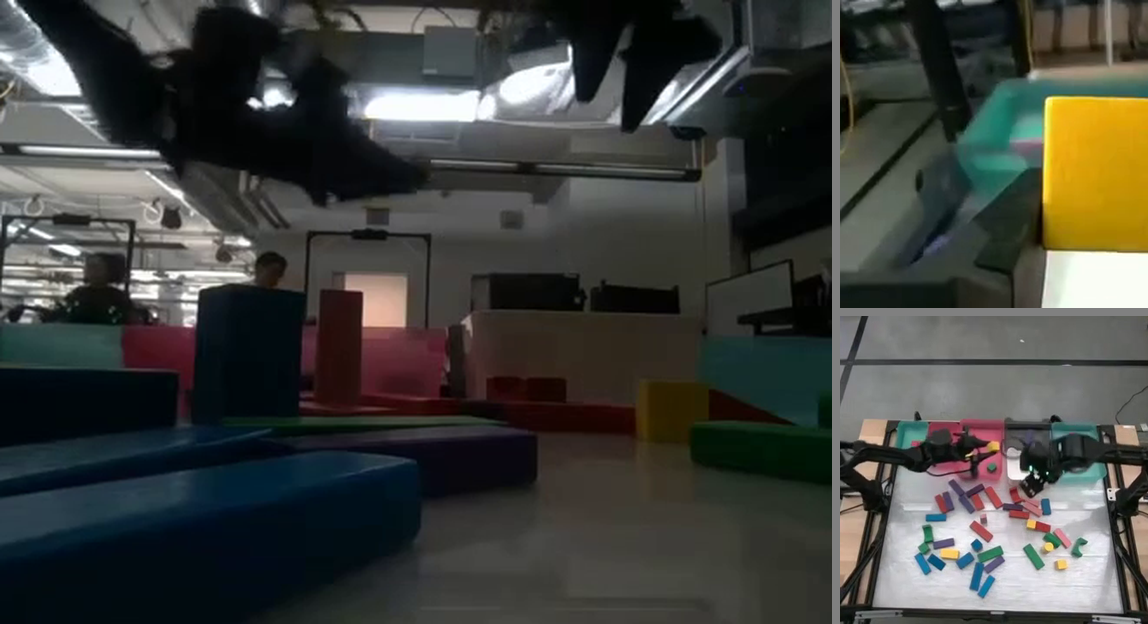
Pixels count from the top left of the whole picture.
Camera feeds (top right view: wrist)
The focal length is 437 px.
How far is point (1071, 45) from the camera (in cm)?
321.6
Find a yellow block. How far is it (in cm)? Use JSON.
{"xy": [1119, 176], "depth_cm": 8.6}
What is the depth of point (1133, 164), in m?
0.087
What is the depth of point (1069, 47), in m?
3.216
